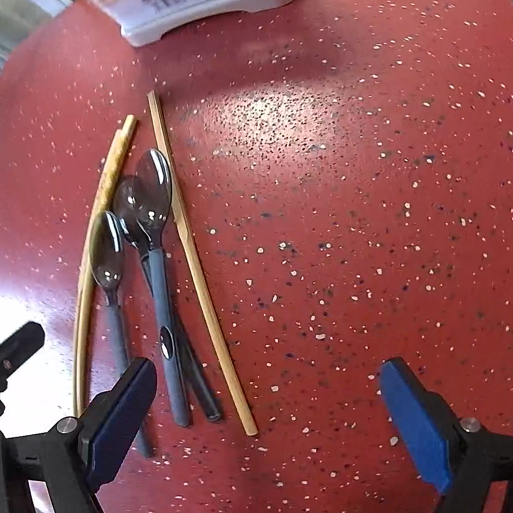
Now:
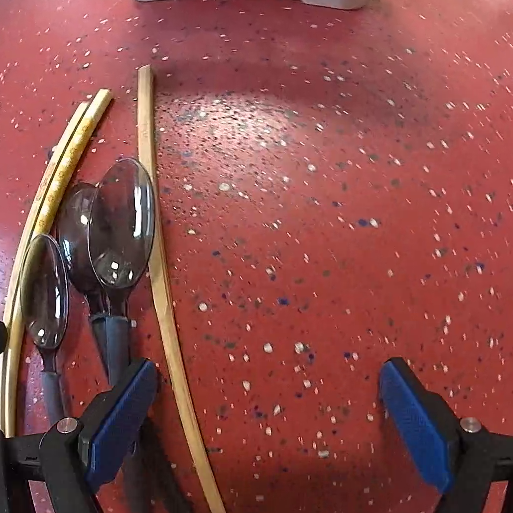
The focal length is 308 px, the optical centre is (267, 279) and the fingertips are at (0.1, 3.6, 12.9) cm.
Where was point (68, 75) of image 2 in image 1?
[101, 111]
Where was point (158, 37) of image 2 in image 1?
[156, 69]
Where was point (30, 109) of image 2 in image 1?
[79, 140]
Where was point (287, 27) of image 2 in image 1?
[241, 34]
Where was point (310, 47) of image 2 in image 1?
[260, 43]
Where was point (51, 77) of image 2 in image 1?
[89, 116]
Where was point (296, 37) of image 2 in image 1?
[249, 39]
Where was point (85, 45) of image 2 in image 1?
[107, 88]
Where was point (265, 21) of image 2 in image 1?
[225, 36]
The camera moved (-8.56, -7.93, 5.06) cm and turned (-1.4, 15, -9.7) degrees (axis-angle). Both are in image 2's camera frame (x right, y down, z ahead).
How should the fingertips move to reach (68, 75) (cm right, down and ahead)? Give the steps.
In image 1: (101, 111)
Lens distortion: too large to triangulate
Depth by eye ≈ 11.0 cm
Right of the camera ≈ -10.6 cm
Down from the camera ≈ -10.9 cm
Offset = (right, down, depth) - fingertips = (-10.6, -10.9, 11.0) - (0.1, 3.6, 12.9) = (-10.7, -14.5, -1.9) cm
Would the fingertips close on that exact spot? no
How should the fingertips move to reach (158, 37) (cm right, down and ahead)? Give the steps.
In image 1: (156, 69)
Lens distortion: too large to triangulate
Depth by eye ≈ 11.0 cm
Right of the camera ≈ -5.4 cm
Down from the camera ≈ -12.1 cm
Offset = (right, down, depth) - fingertips = (-5.4, -12.1, 11.0) - (0.1, 3.6, 12.9) = (-5.5, -15.7, -1.9) cm
Would the fingertips close on that exact spot? no
